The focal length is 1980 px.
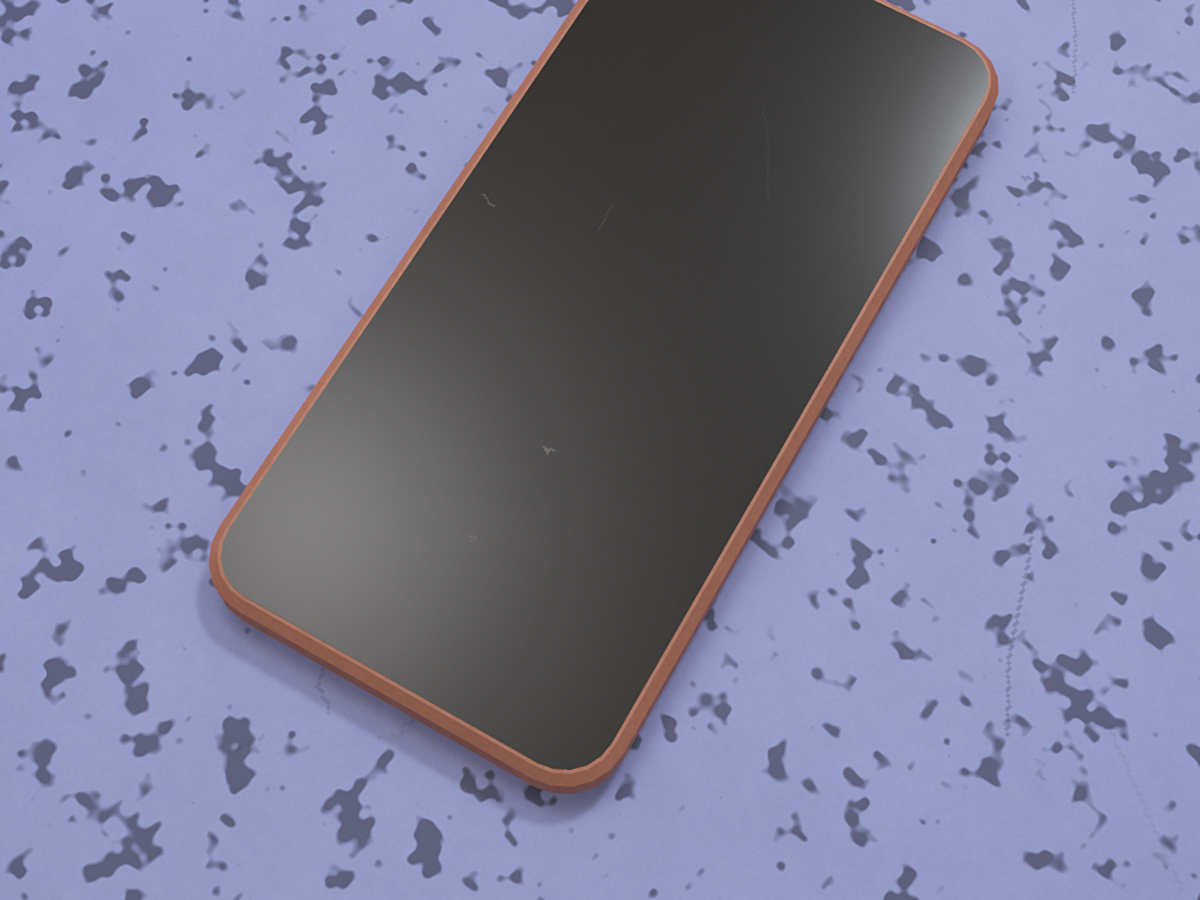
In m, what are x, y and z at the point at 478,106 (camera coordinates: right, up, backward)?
(-0.020, 0.057, -0.328)

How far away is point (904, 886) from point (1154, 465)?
77 mm

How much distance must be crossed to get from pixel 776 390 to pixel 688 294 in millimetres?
21

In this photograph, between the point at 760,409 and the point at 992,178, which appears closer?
the point at 760,409

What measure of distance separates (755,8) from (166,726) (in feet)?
0.487

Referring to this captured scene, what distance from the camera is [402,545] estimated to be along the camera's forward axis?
0.952 feet

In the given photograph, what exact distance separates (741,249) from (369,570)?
77mm

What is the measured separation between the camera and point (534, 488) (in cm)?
29.4

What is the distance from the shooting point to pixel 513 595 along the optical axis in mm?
288

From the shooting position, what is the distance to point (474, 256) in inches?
12.12

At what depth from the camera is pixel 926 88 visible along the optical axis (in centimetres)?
32.1

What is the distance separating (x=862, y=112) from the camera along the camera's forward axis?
0.319 meters

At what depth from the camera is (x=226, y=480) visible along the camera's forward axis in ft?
0.991

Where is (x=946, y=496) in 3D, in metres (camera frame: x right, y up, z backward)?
(0.053, -0.007, -0.303)

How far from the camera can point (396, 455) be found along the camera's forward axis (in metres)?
0.295

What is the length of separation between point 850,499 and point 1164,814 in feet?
0.212

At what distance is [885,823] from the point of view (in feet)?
0.933

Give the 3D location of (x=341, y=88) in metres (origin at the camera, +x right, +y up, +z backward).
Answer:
(-0.043, 0.060, -0.328)
